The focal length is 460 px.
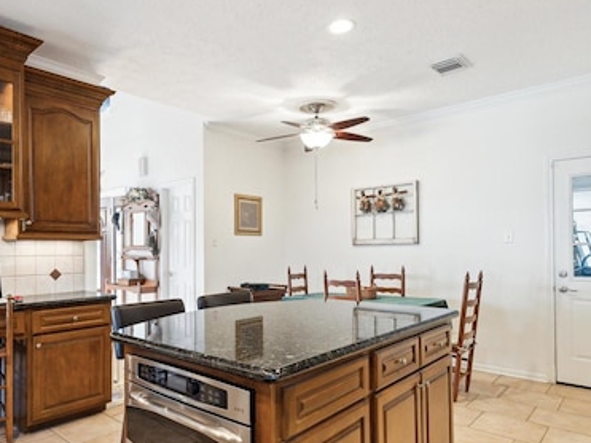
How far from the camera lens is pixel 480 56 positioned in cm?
376

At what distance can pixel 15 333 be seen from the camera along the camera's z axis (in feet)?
8.81

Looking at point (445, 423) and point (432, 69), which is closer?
point (445, 423)

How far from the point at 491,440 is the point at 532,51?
9.11 feet

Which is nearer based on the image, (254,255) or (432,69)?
(432,69)

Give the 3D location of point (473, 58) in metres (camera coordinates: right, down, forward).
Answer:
(1.32, -1.24, 3.78)

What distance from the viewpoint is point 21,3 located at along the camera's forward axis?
258 cm

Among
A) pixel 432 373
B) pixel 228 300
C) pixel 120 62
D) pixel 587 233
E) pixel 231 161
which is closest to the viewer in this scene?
pixel 432 373

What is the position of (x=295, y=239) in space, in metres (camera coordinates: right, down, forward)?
(-0.04, 0.26, 6.16)

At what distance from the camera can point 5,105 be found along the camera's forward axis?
287 centimetres

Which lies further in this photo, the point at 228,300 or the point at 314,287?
the point at 314,287

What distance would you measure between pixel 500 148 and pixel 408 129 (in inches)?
38.0

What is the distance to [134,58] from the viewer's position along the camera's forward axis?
344 centimetres

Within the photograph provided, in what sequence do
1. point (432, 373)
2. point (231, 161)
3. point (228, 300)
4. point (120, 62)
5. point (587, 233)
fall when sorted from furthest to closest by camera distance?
point (231, 161), point (587, 233), point (120, 62), point (228, 300), point (432, 373)

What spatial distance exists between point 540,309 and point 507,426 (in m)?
1.51

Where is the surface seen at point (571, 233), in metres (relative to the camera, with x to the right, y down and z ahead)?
(2.35, 0.12, 4.34)

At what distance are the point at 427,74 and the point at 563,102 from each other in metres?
1.31

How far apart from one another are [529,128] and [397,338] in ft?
11.3

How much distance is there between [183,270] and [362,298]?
7.20 ft

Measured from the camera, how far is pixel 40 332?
281 centimetres

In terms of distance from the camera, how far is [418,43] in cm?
349

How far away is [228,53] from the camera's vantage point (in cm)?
346

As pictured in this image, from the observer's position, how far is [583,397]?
156 inches
